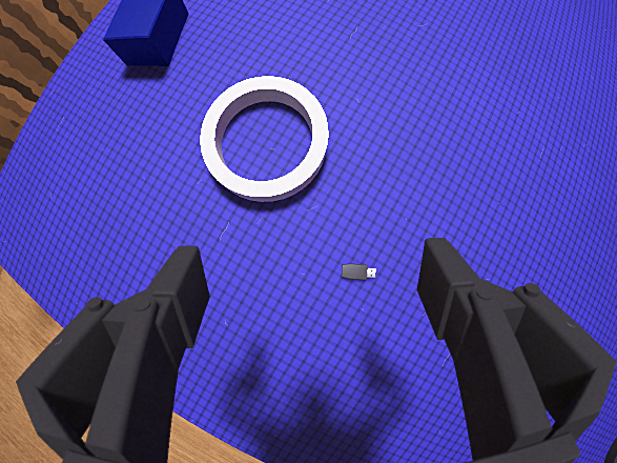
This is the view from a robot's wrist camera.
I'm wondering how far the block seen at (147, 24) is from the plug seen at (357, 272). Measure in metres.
0.269 m.
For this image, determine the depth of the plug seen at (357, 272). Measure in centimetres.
26.8 cm.
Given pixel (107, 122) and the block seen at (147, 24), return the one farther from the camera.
Pixel (107, 122).
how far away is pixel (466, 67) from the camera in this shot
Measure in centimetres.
28.6 cm.
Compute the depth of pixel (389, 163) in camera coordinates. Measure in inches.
11.0 in.
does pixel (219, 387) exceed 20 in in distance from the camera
No.
